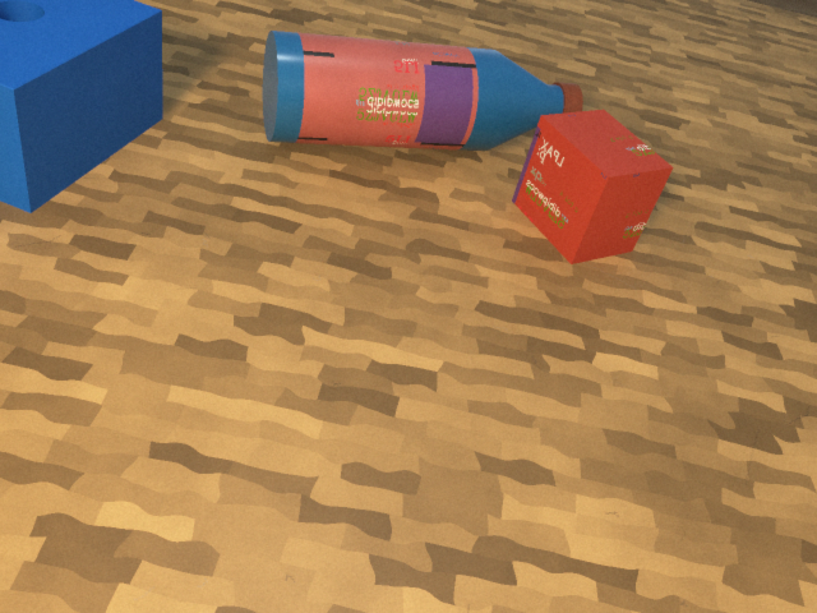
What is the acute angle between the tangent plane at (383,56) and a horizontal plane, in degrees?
20
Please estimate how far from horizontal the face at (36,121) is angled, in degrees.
90
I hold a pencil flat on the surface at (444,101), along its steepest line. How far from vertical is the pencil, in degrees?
24
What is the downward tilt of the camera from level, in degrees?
41
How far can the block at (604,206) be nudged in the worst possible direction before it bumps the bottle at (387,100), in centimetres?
3.3
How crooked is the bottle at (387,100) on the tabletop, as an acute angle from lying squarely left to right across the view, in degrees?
14
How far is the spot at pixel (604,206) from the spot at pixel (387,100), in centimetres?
14.0
